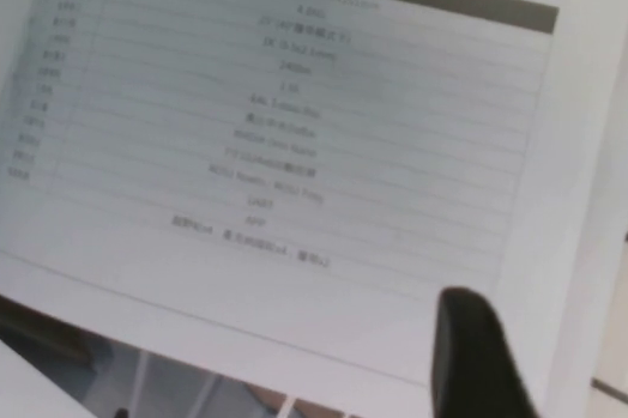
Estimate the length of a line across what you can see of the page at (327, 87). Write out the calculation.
True size ≈ 18.8 cm
Edge pixels: (33, 22), (599, 149)
Size in the image = √((599 − 33)² + (149 − 22)²) = 580 px
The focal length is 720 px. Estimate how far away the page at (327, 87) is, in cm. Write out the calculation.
Distance from the camera = focal length × true size / size in the image = 720 × 18.8 / 580 = 23.3 cm
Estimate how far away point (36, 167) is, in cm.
24.1
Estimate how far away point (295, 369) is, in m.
0.209
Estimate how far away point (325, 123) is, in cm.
21.6
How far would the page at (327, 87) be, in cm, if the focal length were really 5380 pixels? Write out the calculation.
Distance from the camera = focal length × true size / size in the image = 5380 × 18.8 / 580 = 174.4 cm
